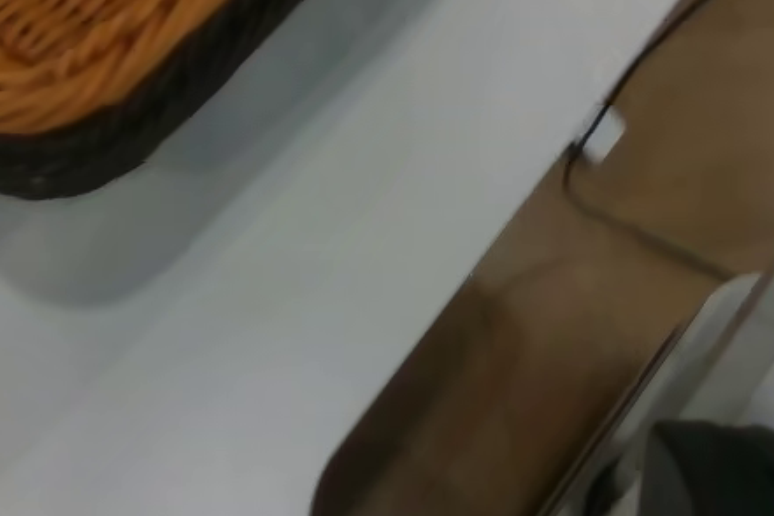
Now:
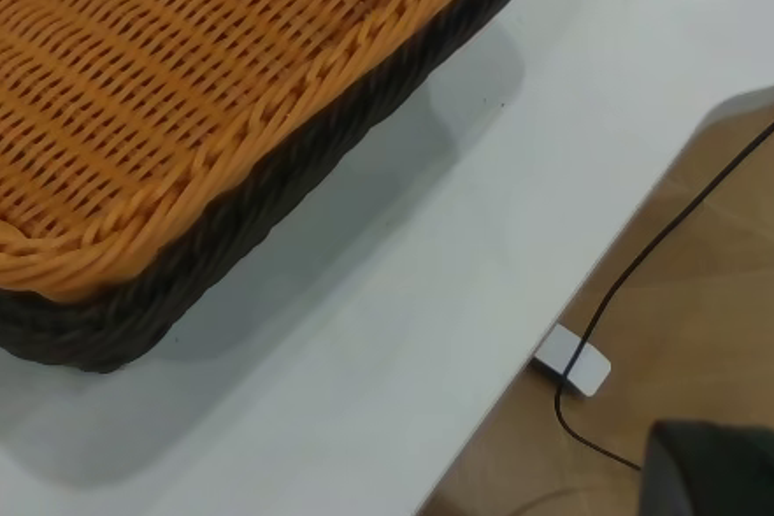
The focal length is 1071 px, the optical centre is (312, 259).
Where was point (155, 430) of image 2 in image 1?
[151, 249]
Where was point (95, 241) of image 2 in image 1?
[71, 73]
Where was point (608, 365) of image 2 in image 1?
[622, 127]
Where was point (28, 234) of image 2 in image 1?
[0, 40]
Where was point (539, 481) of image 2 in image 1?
[543, 248]
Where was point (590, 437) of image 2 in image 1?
[597, 204]
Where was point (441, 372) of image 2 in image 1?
[455, 188]
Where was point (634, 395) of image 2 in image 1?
[646, 162]
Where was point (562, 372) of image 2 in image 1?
[579, 143]
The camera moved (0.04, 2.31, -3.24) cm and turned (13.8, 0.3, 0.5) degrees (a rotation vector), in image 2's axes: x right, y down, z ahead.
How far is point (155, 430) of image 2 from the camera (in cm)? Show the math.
In image 1: (151, 249)
Lens distortion: small
Corrected for the turn = (151, 249) rotated by (-13.8, -0.3, -0.5) degrees = (142, 513)
Disparity in y = 513 - 430 = 83 px
Pixels from centre = 513 - 259 = 254 px
Depth = (focal length * move down - pixels from centre * move ahead) / disparity = (1071 * 2.31 - 254 * (-3.24)) / 83 = (2474.01 - (-822.96)) / 83 = 3296.97 / 83 = 39.7 cm
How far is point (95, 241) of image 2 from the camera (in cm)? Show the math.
In image 1: (71, 73)
Lens distortion: small
Corrected for the turn = (71, 73) rotated by (-13.8, -0.3, -0.5) degrees = (68, 335)
Disparity in y = 335 - 241 = 94 px
Pixels from centre = 335 - 259 = 76 px
Depth = (focal length * move down - pixels from centre * move ahead) / disparity = (1071 * 2.31 - 76 * (-3.24)) / 94 = (2474.01 - (-246.24)) / 94 = 2720.25 / 94 = 28.9 cm
